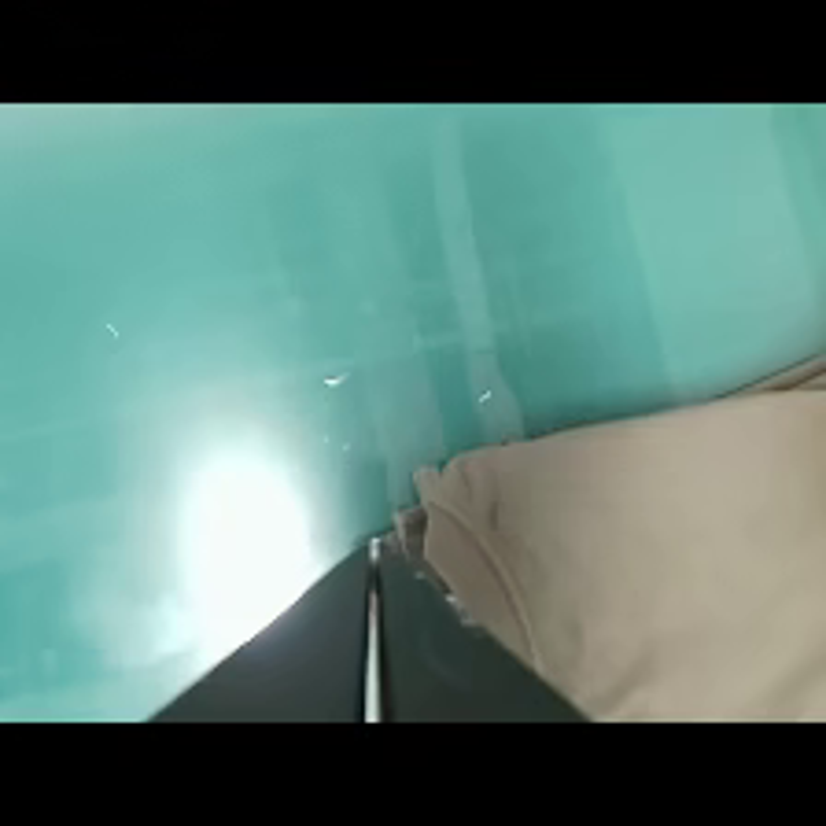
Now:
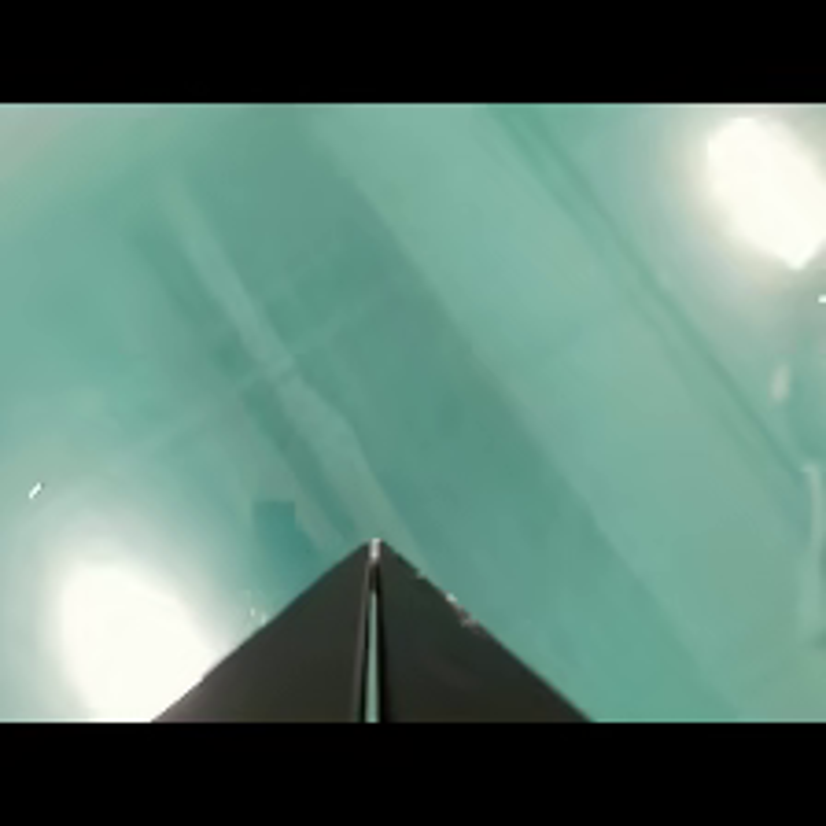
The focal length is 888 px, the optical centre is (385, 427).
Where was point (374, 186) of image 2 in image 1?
out of view
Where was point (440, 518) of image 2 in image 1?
out of view
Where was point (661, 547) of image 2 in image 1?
out of view
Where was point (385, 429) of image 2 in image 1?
out of view
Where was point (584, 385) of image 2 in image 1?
out of view
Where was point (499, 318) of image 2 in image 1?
out of view
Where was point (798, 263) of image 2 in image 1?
out of view
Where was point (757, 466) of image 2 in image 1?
out of view
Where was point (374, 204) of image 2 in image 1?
out of view
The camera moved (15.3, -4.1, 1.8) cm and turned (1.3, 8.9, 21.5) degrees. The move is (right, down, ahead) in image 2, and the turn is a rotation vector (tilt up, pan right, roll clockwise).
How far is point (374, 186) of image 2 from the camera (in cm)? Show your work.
In image 1: out of view, so can't triangulate
Estimated depth ≈ 46.6 cm
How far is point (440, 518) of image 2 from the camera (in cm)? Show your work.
In image 1: out of view, so can't triangulate
Estimated depth ≈ 44.1 cm
